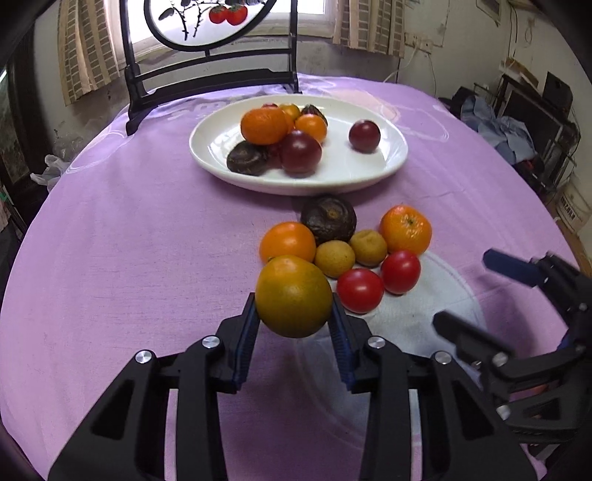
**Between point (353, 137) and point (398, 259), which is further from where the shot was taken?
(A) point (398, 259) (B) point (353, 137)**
B

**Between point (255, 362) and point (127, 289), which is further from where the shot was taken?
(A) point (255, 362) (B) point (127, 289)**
B

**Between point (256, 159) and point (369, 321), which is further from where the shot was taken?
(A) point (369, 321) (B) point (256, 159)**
B

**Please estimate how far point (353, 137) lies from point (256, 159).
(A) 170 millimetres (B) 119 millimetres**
B

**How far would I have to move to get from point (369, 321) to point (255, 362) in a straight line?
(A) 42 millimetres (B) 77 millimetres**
B

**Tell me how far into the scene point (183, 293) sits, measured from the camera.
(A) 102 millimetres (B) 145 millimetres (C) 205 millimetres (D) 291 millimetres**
B

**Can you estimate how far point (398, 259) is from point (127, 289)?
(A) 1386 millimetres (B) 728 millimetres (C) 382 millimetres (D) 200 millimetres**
D

